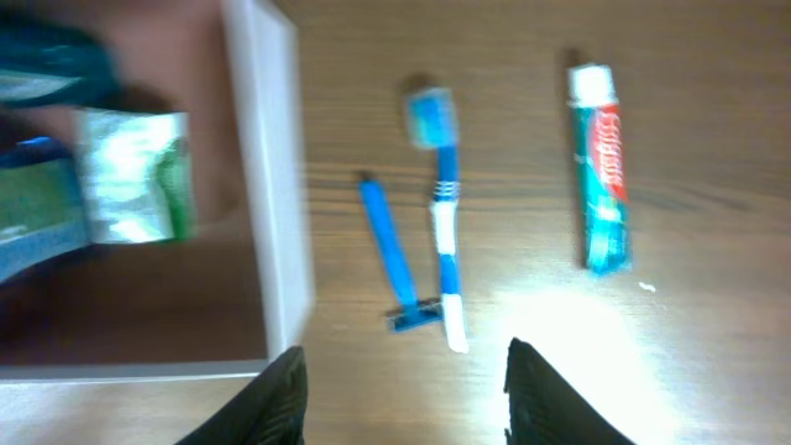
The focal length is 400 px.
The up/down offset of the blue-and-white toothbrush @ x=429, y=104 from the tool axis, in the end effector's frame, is 0.03 m up.
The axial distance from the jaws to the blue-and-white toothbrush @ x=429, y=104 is 0.19 m.
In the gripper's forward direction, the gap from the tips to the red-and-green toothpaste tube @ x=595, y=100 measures 0.19 m.
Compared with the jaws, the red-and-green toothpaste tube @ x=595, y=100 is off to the right.
